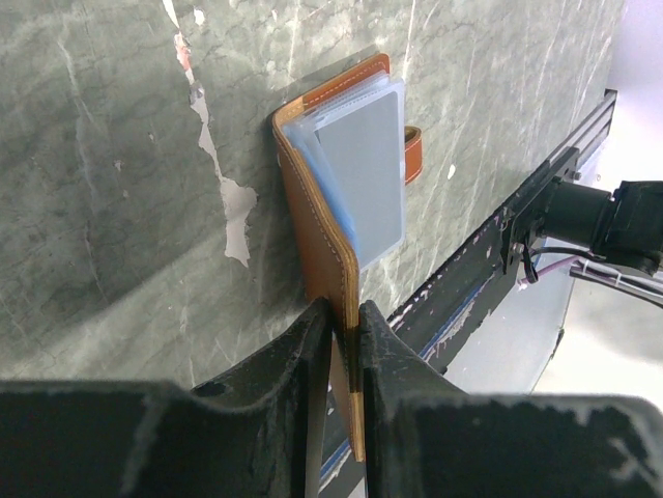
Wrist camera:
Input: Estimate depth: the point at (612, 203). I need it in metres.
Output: In this image, the depth of the point at (612, 203) is roughly 0.420 m.
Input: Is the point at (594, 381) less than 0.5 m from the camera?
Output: No
